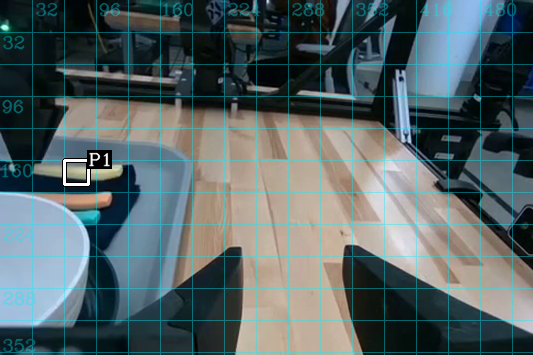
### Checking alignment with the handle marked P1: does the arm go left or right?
Left.

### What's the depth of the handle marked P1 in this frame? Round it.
Roughly 0.39 metres.

